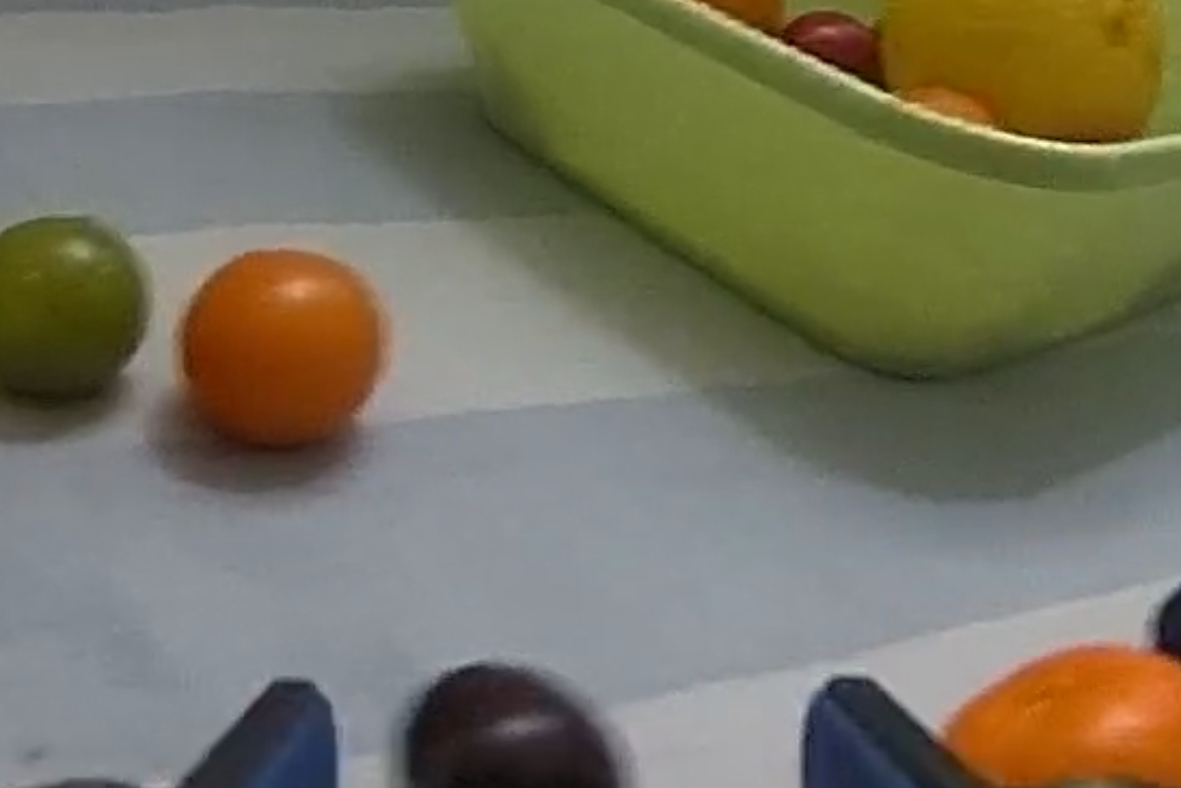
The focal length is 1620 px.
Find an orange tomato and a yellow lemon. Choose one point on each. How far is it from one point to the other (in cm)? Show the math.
Orange tomato: pixel (281, 346), depth ≈ 22.3 cm
Yellow lemon: pixel (1022, 18), depth ≈ 32.1 cm
Offset across the image ≈ 14.8 cm
Depth offset = 32.1 − 22.3 = 9.8 cm
Distance = √(offset across the image² + depth offset²) = √(14.8² + 9.8²) = 17.8 cm
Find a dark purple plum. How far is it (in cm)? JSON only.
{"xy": [514, 773], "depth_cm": 16.0}
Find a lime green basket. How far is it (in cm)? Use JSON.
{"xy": [1011, 245], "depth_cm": 26.0}
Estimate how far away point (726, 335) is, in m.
0.289
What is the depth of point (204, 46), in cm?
36.1
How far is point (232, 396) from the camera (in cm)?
22.4
